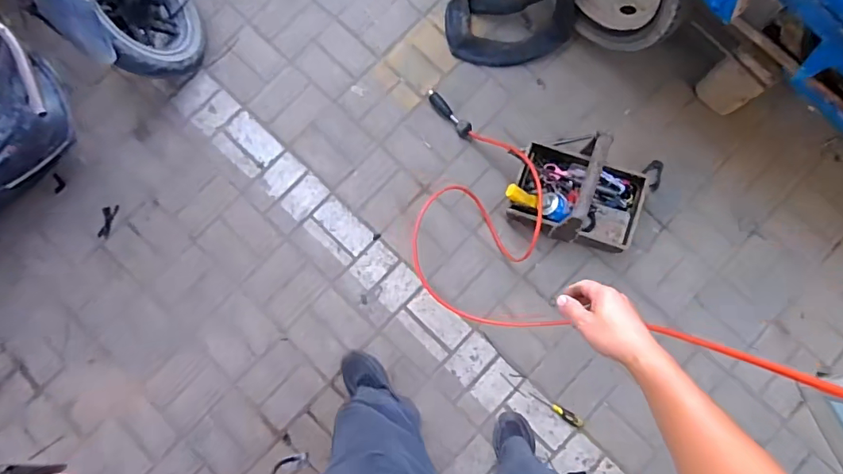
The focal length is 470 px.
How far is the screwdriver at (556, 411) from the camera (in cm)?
131.9
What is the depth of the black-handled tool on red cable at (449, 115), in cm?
142.5
